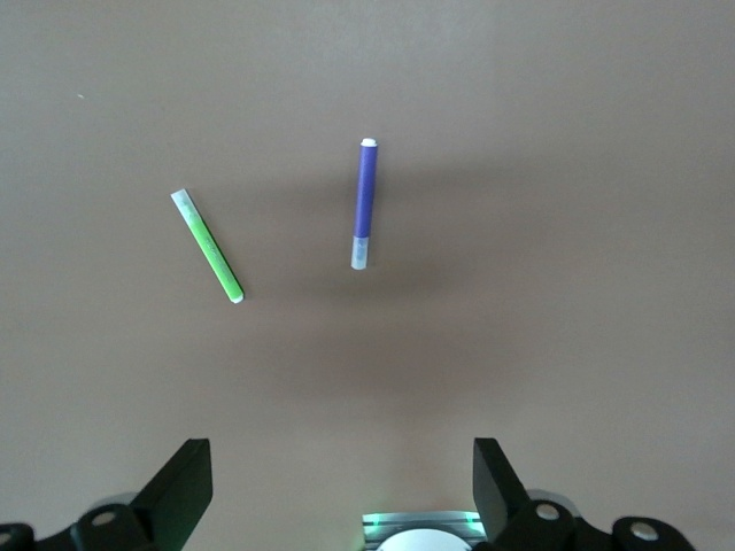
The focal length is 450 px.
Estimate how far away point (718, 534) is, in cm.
61.8
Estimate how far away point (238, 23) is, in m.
0.388
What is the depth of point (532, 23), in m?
0.379
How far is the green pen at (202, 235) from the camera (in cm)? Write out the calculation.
True size: about 13.1 cm
Edge pixels: (178, 192), (240, 300)
Apparent size = sqrt((240 - 178)^2 + (300 - 192)^2) = 125 px
Distance = focal length * true size / apparent size = 450 * 13.1 / 125 = 47.2 cm
